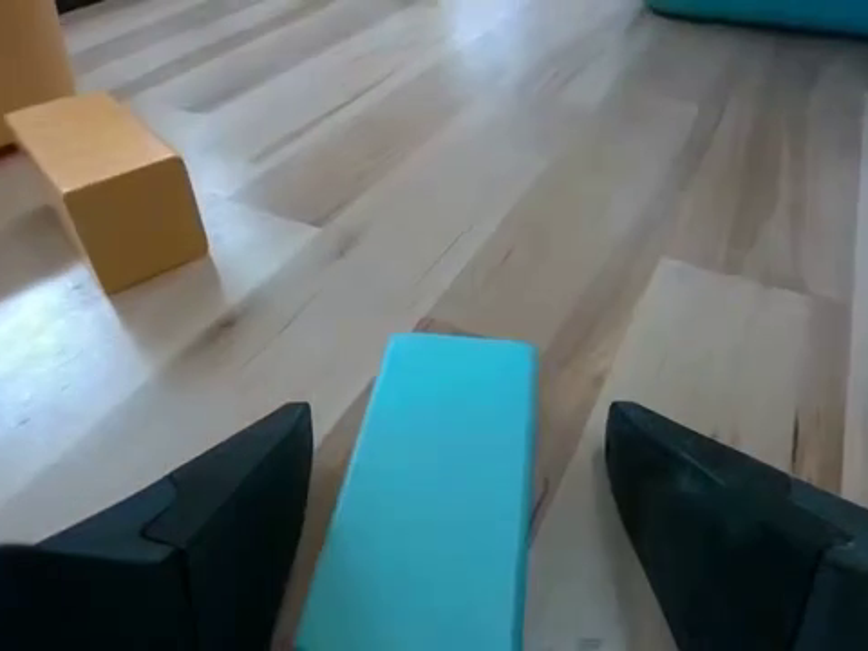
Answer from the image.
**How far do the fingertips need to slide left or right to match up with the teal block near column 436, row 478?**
left by 0.6cm

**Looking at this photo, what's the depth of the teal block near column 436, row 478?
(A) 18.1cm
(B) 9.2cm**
B

